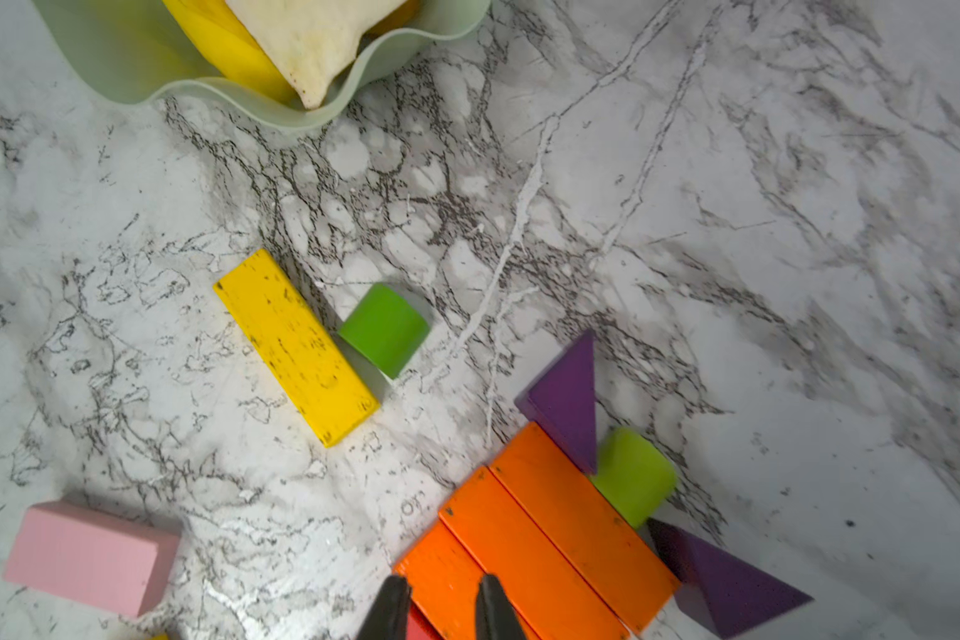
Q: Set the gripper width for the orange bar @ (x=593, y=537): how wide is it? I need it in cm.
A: 2.9 cm.
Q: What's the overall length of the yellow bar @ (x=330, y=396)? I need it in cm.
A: 8.9 cm.
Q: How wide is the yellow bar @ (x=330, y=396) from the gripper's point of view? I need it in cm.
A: 2.9 cm.
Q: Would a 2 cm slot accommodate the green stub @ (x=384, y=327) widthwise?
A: No.
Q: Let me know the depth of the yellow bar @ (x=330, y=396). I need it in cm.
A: 18.9 cm.
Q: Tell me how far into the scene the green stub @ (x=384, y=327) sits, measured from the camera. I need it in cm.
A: 19.3 cm.
